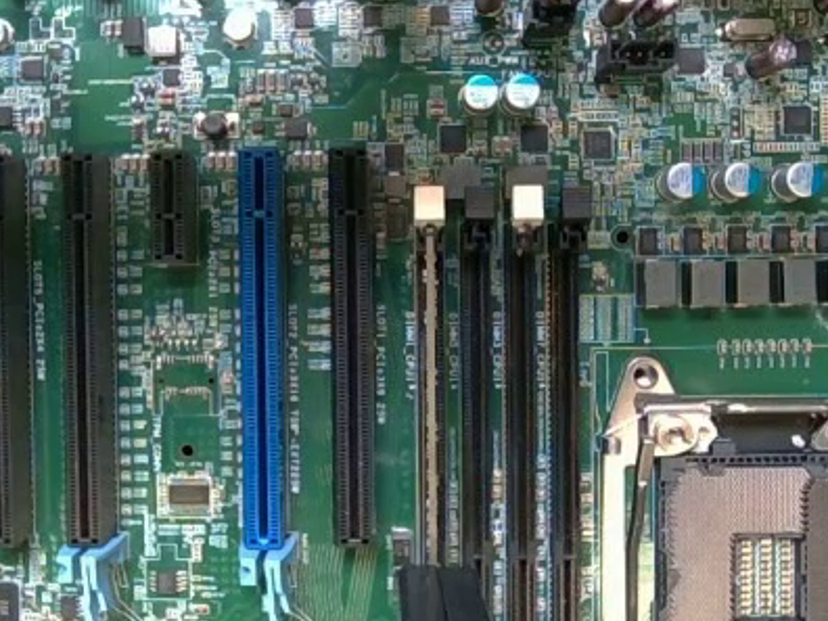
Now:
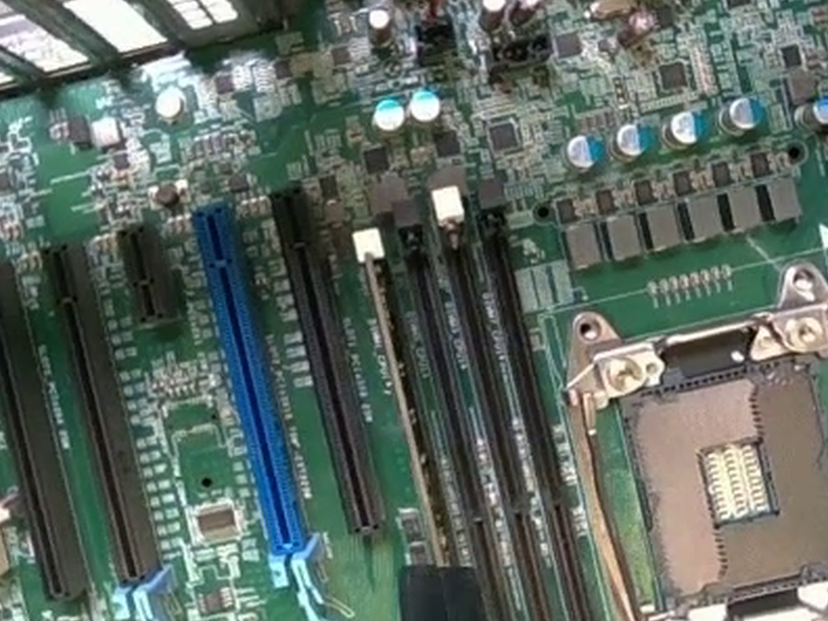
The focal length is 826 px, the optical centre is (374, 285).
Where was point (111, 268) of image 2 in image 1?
[135, 193]
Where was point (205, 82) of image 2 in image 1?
[284, 11]
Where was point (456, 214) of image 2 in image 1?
[534, 217]
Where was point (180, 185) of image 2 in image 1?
[231, 118]
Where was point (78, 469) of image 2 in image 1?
[49, 405]
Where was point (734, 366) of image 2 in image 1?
[794, 451]
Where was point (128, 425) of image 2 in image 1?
[115, 369]
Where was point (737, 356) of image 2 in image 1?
[798, 441]
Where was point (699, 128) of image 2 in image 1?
[816, 183]
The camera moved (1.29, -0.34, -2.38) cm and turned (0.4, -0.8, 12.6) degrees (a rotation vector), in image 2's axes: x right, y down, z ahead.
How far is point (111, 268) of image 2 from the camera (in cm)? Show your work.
Same point in image 1: (135, 193)
Lens distortion: small
Without the rotation = (135, 193) rotated by (-0.4, 0.8, -12.6) degrees = (134, 252)
Shift in x = 134 − 111 = 23 px
Pixels from centre = 134 − 374 = -240 px
Depth = (focal length × move right − pixels from centre × move ahead) / shift = (826 × 1.29 − (-240) × (-2.38)) / 23 = (1065.54 − 571.2) / 23 = 494.34 / 23 = 21.5 cm
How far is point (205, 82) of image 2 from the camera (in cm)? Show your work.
Same point in image 1: (284, 11)
Lens distortion: small
Without the rotation = (284, 11) rotated by (-0.4, 0.8, -12.6) degrees = (239, 43)
Shift in y = 43 − 82 = -39 px
Pixels from centre = 43 − 285 = -242 px
Depth = (focal length × move down − pixels from centre × move ahead) / shift = (826 × (-0.34) − (-242) × (-2.38)) / (-39) = (-280.84 − 575.96) / (-39) = -856.8 / (-39) = 22.0 cm
